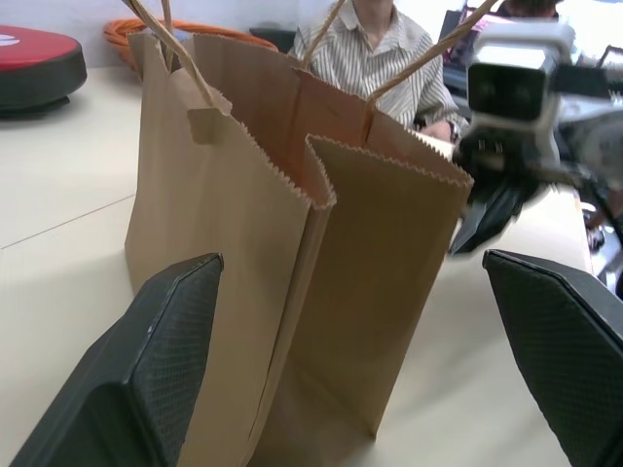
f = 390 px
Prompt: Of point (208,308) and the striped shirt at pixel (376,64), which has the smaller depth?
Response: point (208,308)

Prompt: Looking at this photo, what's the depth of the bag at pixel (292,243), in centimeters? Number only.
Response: 9.7

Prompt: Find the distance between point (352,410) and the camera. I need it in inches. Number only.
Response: 7.8

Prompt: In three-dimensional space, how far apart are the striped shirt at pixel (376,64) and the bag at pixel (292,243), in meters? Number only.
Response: 0.976

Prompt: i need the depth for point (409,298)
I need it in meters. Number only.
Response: 0.145

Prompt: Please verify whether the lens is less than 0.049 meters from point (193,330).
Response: No.

